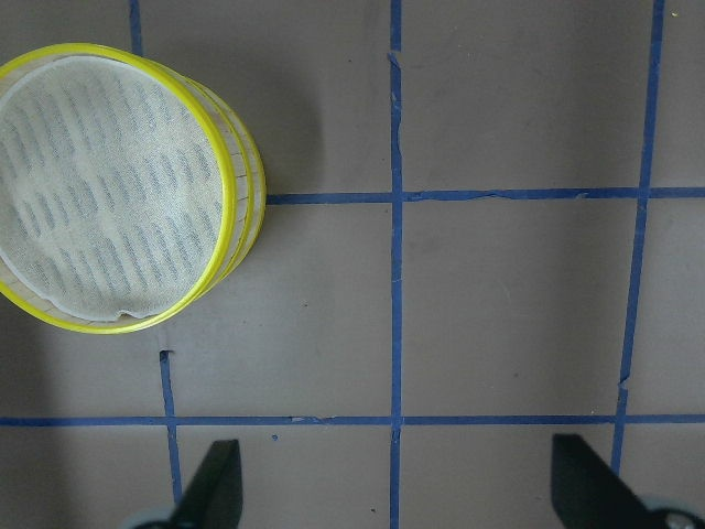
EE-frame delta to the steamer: 8.3 in left; 3.8 in up; 10.3 in forward
